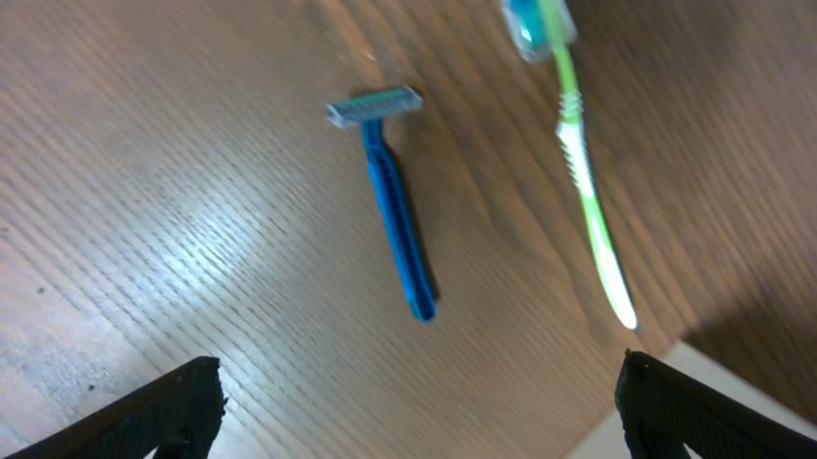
Trimming the picture from its left side, which would disappear sooner: the blue razor seen at (364, 110) or the toothbrush seen at (571, 123)?
The blue razor.

Suppose a robot labels objects in order along a horizontal pass, and the blue razor seen at (364, 110) gets a later label than the toothbrush seen at (571, 123). Did it start at the right or left?
Right.

